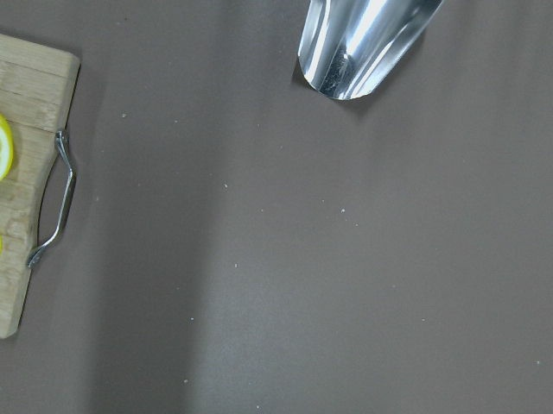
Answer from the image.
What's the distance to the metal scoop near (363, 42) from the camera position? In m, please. Depth: 0.321 metres.
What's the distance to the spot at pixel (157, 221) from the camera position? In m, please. Depth: 0.344 metres.
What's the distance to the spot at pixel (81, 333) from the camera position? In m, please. Depth: 0.347 metres.
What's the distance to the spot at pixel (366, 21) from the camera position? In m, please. Depth: 0.317 metres.
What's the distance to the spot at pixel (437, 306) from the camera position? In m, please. Depth: 0.356 metres.
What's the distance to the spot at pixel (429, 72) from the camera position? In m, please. Depth: 0.343 metres.
